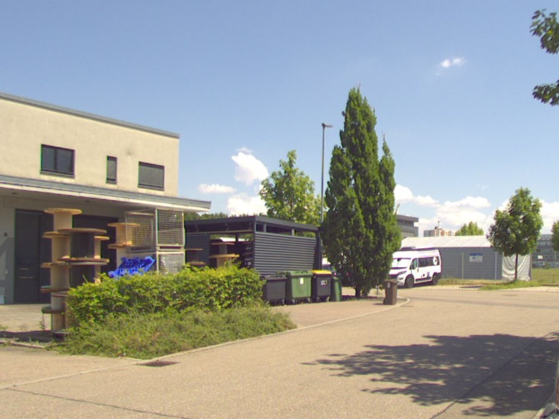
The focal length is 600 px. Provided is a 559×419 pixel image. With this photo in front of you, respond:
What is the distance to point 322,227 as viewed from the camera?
2727 centimetres

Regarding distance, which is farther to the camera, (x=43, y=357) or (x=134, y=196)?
(x=134, y=196)

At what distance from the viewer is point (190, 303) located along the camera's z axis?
1373 centimetres

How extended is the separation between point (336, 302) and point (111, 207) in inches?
479

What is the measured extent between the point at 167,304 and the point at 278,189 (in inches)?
833

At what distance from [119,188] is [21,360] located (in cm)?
2164

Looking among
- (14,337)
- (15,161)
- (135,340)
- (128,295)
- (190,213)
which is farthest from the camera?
(190,213)

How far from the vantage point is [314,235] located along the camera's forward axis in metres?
26.7

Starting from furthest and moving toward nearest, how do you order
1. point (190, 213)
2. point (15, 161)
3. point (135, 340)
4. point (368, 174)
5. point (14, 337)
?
point (190, 213) → point (15, 161) → point (368, 174) → point (14, 337) → point (135, 340)

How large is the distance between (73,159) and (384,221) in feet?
50.3

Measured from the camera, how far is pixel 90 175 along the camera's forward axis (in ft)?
101

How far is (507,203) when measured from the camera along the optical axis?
36.4 metres

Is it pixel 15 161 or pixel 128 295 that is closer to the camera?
pixel 128 295

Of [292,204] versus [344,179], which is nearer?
[344,179]

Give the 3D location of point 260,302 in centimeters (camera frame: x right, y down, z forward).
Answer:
(-47, 228, 1510)

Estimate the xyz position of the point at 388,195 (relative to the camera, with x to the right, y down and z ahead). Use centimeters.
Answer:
(486, -61, 2656)

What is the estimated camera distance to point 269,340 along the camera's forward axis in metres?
12.9

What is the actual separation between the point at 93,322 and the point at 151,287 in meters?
1.43

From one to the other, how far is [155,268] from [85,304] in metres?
3.49

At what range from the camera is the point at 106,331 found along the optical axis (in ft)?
39.1

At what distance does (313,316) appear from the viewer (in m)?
19.2

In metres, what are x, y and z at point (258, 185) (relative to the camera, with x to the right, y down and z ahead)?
(-1.10, -1.27, 34.77)

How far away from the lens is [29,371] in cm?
948
